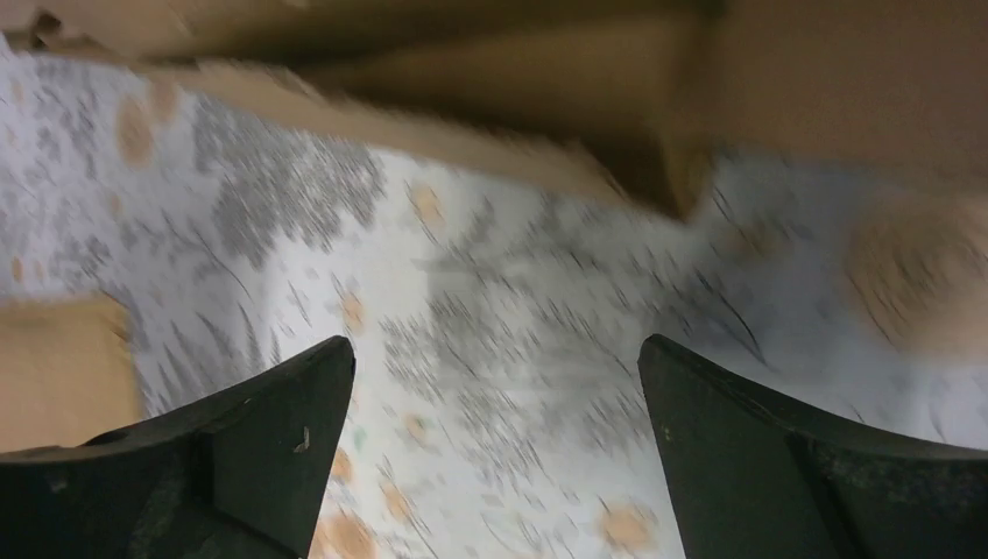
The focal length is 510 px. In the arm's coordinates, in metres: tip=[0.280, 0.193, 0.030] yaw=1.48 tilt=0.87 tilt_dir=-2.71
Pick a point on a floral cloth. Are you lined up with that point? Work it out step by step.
Floral cloth: pixel (273, 238)
Where the gripper would land if lowered straight down: (537, 327)
Error right in the picture: about -0.137 m
Error up in the picture: about 0.028 m
Picture right, in the arm's axes = (cos(yaw), sin(yaw)) = (cos(1.48), sin(1.48)) = (0.091, 0.996)
Picture up, in the arm's axes = (-sin(yaw), cos(yaw)) = (-0.996, 0.091)
Move = error right * picture right + error up * picture up = -0.137 * (0.091, 0.996) + 0.028 * (-0.996, 0.091) = (-0.040, -0.134) m
New position = tip + move = (0.280, 0.193) + (-0.040, -0.134) = (0.240, 0.059) m
Length of the move = sqrt((-0.040)^2 + (-0.134)^2) = 0.140 m
Lined up (within 0.02 m)? 0.140 >= 0.02, so no
